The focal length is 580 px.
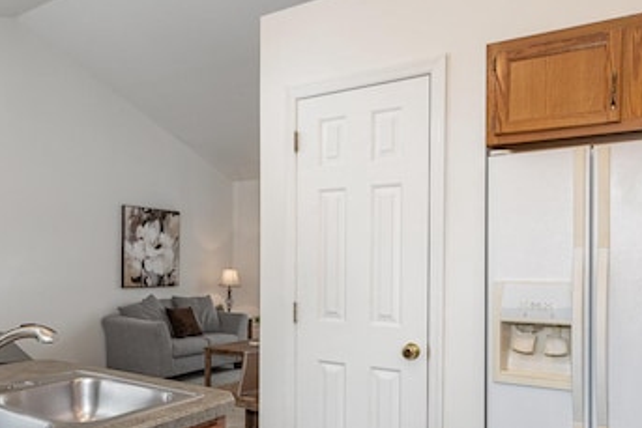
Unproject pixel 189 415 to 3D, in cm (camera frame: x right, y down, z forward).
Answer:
(-34, 53, 145)

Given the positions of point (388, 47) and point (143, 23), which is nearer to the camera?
point (388, 47)

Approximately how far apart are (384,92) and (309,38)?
516mm

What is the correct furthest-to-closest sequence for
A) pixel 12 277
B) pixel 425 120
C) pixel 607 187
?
pixel 12 277
pixel 425 120
pixel 607 187

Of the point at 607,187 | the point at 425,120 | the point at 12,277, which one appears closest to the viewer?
the point at 607,187

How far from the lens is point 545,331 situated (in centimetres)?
227

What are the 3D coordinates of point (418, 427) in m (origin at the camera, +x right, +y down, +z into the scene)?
(0.40, 0.91, 2.48)

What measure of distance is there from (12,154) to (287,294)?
374cm

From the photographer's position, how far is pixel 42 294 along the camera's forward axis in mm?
5351

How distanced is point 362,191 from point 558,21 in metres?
0.98

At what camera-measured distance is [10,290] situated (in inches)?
199

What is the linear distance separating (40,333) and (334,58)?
1914mm

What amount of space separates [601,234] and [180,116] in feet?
17.3

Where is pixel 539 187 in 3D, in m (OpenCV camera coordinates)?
(0.78, -0.09, 2.27)

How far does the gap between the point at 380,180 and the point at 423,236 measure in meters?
0.32

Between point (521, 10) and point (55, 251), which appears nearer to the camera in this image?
point (521, 10)

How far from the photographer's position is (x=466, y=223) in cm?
247

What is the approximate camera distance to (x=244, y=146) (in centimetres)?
707

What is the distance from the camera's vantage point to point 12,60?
523 cm

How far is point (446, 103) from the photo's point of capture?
2.56 meters

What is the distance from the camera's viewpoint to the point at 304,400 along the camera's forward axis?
2.76m

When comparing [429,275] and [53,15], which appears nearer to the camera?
[429,275]

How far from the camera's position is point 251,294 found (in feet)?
26.3
